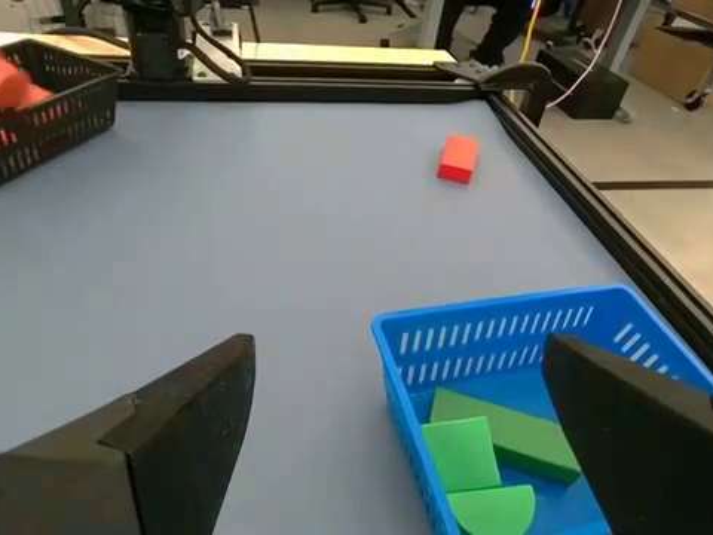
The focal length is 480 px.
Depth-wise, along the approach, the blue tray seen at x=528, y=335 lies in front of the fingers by 138mm.
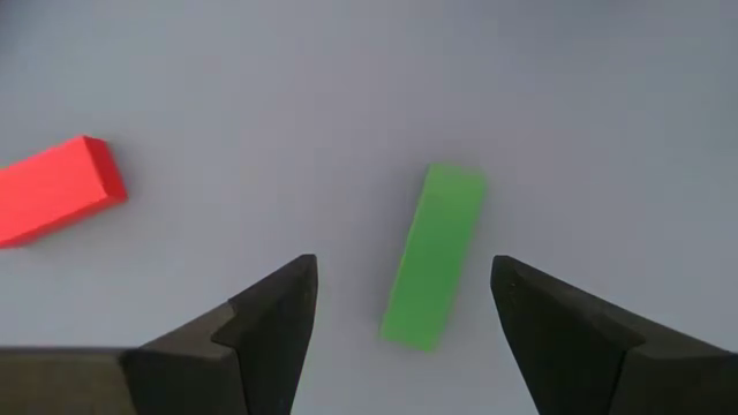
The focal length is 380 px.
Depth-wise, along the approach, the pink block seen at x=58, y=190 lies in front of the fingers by 52mm.
